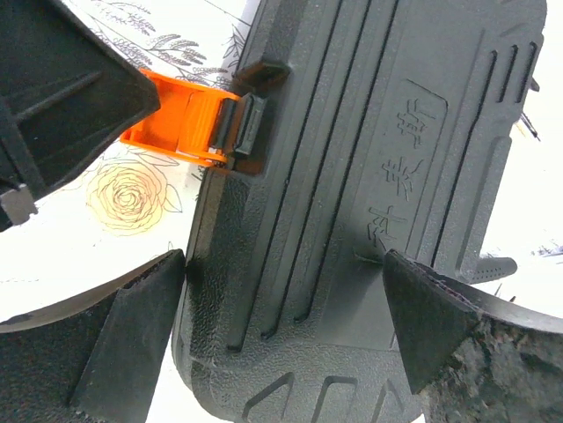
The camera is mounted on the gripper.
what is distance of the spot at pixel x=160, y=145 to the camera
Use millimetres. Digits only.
164

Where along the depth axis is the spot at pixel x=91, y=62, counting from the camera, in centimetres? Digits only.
12.2

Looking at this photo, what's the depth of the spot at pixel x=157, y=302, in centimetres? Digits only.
11.9

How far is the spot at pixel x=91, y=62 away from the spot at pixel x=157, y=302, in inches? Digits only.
3.5

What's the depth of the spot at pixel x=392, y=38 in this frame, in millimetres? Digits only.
141

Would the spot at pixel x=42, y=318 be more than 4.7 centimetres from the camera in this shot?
Yes

